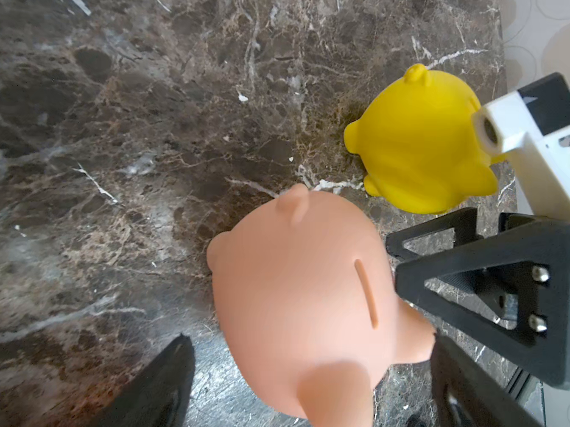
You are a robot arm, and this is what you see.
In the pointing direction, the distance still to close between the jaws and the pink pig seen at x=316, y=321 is 2.4 cm.
